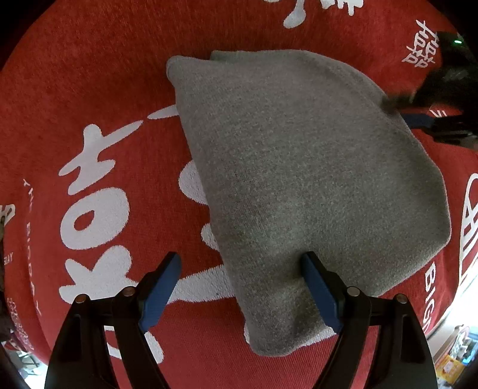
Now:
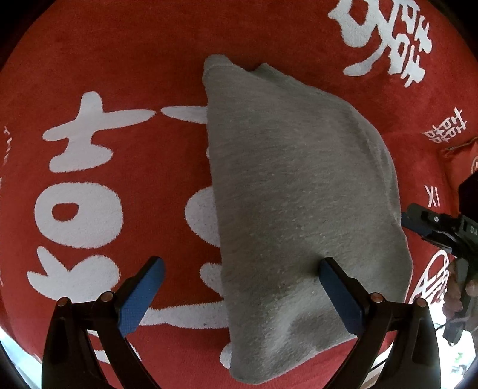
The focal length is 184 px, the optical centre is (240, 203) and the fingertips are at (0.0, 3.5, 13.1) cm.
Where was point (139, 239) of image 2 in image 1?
[143, 221]
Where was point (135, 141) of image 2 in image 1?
[130, 147]
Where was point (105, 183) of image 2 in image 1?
[112, 185]
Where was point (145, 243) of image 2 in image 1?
[149, 222]
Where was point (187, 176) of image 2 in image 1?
[175, 158]
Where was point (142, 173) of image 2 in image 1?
[138, 167]
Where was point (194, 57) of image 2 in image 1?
[155, 69]
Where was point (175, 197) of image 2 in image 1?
[168, 177]
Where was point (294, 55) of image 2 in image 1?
[230, 33]
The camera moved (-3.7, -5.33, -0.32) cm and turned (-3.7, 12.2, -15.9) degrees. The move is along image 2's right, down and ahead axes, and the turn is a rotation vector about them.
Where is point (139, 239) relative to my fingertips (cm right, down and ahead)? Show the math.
In image 1: (143, 221)
Lens distortion: too large to triangulate
Estimated depth: about 13.6 cm
Right of the camera: about -8.5 cm
Down from the camera: about 3.0 cm
From the fingertips = (right, down, depth) - fingertips = (-8.5, 3.0, 13.6) - (0.0, 3.5, 13.1) = (-8.5, -0.5, 0.5) cm
Would the fingertips close on that exact spot? no
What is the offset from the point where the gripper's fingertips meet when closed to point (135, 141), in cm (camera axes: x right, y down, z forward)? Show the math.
In image 1: (130, 147)
Lens distortion: too large to triangulate
Estimated depth: about 14.8 cm
Right of the camera: about -10.0 cm
Down from the camera: about -5.9 cm
From the fingertips = (right, down, depth) - fingertips = (-10.0, -5.9, 14.8) - (0.0, 3.5, 13.1) = (-10.0, -9.4, 1.7) cm
Would the fingertips close on that exact spot? no
